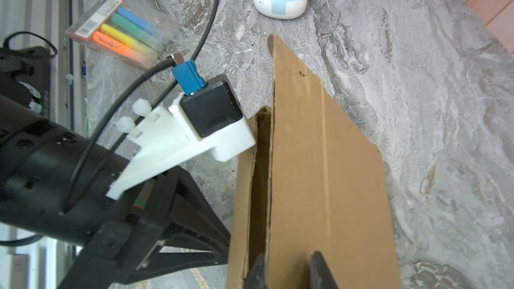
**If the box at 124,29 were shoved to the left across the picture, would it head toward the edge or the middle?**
The edge.

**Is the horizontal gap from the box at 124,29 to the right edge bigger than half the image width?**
Yes.

